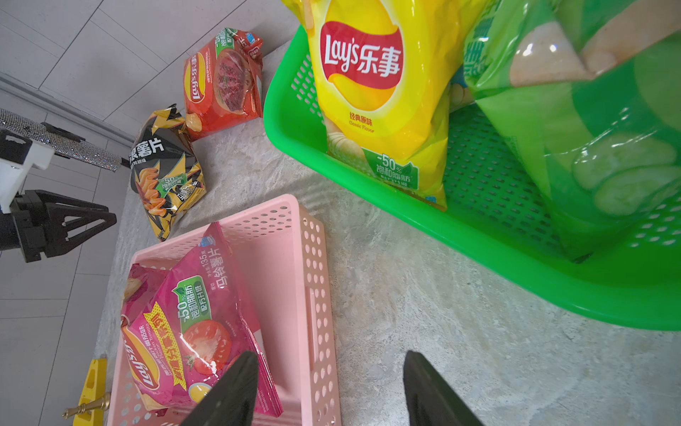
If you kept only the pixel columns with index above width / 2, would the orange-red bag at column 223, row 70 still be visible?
no

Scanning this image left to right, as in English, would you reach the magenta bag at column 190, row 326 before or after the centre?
before

